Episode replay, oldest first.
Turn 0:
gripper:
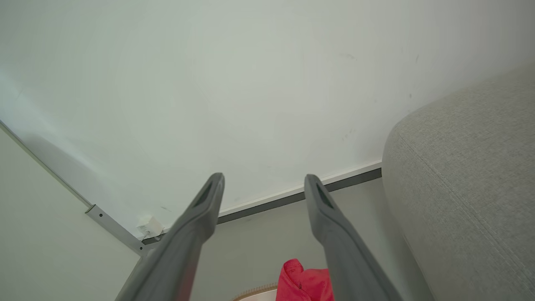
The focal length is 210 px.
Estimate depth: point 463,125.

The depth at point 463,125 is 27.0 cm.

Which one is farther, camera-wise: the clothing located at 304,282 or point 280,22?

Of the two, the clothing located at 304,282 and point 280,22, the farther is point 280,22.

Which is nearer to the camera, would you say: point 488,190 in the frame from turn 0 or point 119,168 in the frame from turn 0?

Looking at point 488,190 in the frame from turn 0 and point 119,168 in the frame from turn 0, the camera sits closer to point 488,190 in the frame from turn 0.

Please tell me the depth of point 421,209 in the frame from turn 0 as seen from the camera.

Point 421,209 in the frame from turn 0 appears at a camera distance of 28.2 cm.

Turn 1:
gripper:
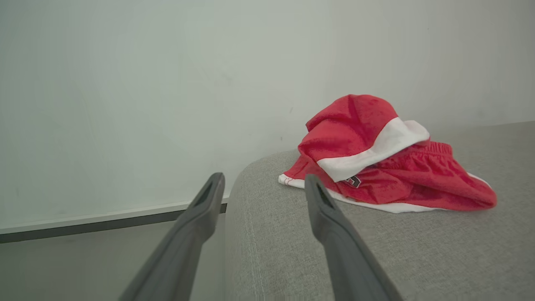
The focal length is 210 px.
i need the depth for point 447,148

The depth at point 447,148 is 20.7 cm.

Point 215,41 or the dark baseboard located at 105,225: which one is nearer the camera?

Out of point 215,41 and the dark baseboard located at 105,225, closest to the camera is point 215,41.

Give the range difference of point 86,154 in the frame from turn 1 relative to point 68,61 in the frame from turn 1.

Depth-wise, point 86,154 in the frame from turn 1 exceeds point 68,61 in the frame from turn 1 by 10.7 cm.

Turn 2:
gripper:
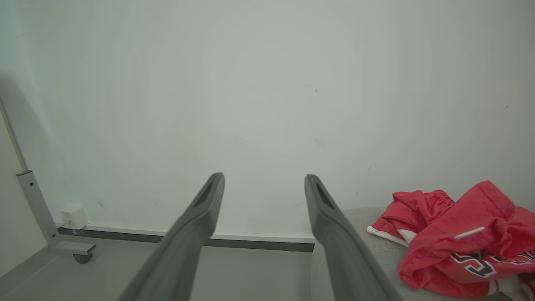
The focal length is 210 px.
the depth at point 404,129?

The depth at point 404,129 is 60.3 cm.

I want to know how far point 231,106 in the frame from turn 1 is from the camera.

Along the camera's viewing axis, point 231,106 in the frame from turn 1 is 52.4 cm out.

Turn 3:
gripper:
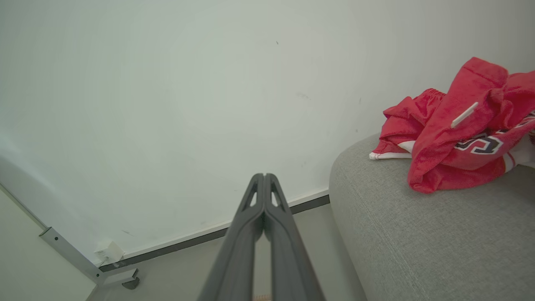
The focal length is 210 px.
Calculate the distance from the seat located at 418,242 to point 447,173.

From the seat located at 418,242 to point 447,173 it is 8.9 cm.

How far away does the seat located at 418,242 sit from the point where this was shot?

Looking through the camera, the seat located at 418,242 is about 22.6 cm away.

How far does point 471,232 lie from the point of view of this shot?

Point 471,232 appears at a camera distance of 19.7 cm.

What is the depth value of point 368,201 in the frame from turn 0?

The distance between the camera and point 368,201 in the frame from turn 0 comes out to 67.1 cm.

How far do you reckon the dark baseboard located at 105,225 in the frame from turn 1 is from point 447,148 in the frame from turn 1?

distance from the dark baseboard located at 105,225 in the frame from turn 1 to point 447,148 in the frame from turn 1 is roughly 84.8 cm

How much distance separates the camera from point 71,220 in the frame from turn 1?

Seen from the camera, point 71,220 in the frame from turn 1 lies at a depth of 59.6 cm.

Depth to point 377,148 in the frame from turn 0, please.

Point 377,148 in the frame from turn 0 sits 66.2 cm from the camera.

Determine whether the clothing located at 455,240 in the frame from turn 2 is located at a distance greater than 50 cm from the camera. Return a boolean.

false

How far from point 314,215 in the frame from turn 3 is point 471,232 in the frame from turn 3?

In the real scene, point 471,232 in the frame from turn 3 and point 314,215 in the frame from turn 3 are separated by 61.0 cm, point to point.

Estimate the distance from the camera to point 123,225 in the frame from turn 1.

Seen from the camera, point 123,225 in the frame from turn 1 lies at a depth of 64.7 cm.

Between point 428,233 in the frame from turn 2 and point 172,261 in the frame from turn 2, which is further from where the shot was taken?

As for point 172,261 in the frame from turn 2 and point 428,233 in the frame from turn 2, the farther away is point 428,233 in the frame from turn 2.

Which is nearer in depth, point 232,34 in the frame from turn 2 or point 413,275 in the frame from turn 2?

Between point 232,34 in the frame from turn 2 and point 413,275 in the frame from turn 2, the one that comes first in depth is point 413,275 in the frame from turn 2.

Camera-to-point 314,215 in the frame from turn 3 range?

Point 314,215 in the frame from turn 3 sits 79.4 cm from the camera.

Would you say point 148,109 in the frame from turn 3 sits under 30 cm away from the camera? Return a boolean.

false

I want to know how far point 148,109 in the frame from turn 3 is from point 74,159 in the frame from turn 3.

In the real scene, point 148,109 in the frame from turn 3 and point 74,159 in the frame from turn 3 are separated by 37.4 cm, point to point.

